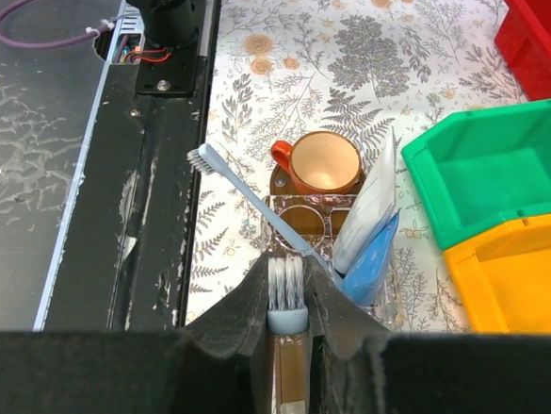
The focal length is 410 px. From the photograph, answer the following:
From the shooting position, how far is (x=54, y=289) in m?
0.390

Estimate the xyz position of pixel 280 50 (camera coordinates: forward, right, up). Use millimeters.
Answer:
(543, 7, 207)

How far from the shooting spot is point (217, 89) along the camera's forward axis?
0.512 metres

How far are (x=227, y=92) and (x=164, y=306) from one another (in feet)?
0.881

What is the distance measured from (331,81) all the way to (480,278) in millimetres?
300

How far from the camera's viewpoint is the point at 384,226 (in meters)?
0.245

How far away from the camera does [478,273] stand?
35.3 cm

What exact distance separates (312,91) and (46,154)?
31.7 cm

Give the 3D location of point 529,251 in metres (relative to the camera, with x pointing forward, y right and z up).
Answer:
(0.405, 0.261, -0.045)

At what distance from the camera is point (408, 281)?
396mm

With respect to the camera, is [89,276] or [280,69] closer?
[89,276]

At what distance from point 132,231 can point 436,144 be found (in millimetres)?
328

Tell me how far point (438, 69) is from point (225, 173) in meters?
0.396

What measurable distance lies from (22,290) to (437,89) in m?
0.517

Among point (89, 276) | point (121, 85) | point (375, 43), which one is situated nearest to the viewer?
point (89, 276)

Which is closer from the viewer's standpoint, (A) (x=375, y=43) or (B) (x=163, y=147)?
(B) (x=163, y=147)

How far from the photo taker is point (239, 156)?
0.465m

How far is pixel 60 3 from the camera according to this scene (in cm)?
58.3

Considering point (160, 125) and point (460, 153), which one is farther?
point (160, 125)

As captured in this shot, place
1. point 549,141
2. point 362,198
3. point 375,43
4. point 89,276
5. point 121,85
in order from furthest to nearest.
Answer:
point 375,43 > point 121,85 > point 549,141 > point 89,276 > point 362,198

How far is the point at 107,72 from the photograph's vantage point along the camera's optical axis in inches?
20.50

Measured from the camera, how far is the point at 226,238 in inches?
16.47

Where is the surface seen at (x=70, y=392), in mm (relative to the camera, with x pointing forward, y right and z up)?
(32, -16, -14)
